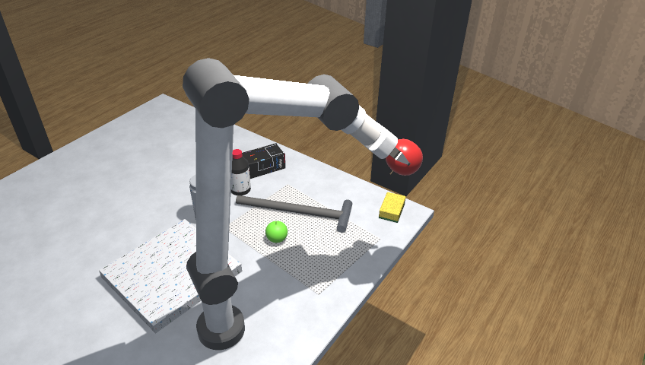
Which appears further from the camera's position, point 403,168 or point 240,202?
point 240,202

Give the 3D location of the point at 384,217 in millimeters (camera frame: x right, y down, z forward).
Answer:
(175, 98, 1495)

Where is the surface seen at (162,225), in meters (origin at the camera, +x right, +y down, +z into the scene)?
(-0.444, 0.119, 1.472)

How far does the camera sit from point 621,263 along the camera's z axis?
7.975ft

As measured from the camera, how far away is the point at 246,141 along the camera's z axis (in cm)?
179.4

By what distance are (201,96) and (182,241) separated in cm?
67.6

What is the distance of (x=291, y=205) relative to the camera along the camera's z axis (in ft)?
4.93

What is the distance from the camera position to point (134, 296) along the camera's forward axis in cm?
124.4

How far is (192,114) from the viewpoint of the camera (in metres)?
1.92

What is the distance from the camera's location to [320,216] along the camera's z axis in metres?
1.50

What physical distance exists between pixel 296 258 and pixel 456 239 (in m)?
1.35

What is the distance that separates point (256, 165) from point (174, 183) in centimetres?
25.6

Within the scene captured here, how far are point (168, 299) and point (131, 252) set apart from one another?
0.643 ft

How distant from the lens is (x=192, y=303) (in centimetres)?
125.1

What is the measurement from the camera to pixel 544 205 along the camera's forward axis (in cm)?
273.4

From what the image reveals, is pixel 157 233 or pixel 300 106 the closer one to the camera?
pixel 300 106

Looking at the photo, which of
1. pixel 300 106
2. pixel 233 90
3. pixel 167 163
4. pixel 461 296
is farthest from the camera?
pixel 461 296
